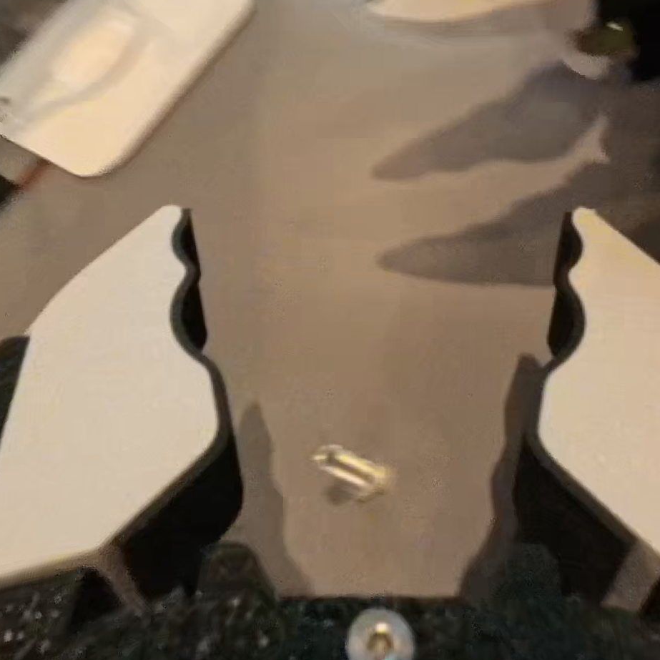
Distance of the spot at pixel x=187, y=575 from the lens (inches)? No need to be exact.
3 inches.

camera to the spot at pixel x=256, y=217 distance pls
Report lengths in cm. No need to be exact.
Around 28 centimetres.

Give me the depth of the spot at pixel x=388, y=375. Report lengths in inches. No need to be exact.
Looks like 8 inches.

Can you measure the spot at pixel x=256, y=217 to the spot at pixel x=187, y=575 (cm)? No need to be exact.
Roughly 22 centimetres.

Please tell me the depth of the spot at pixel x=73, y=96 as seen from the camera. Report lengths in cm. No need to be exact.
It's about 39 centimetres away.

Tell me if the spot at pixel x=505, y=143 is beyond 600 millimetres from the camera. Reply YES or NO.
NO

